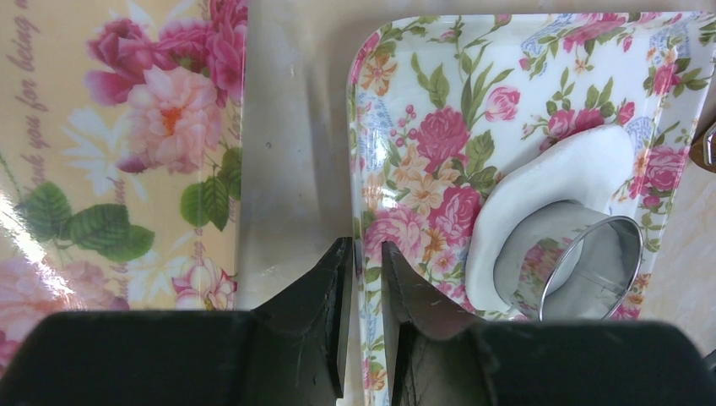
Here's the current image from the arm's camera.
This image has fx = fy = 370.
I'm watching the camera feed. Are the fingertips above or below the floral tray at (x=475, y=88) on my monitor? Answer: below
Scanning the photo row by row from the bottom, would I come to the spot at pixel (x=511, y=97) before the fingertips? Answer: no
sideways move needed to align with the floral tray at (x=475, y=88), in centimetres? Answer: 4.7 cm to the right
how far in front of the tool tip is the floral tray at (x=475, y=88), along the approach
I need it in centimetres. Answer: 5.5 cm
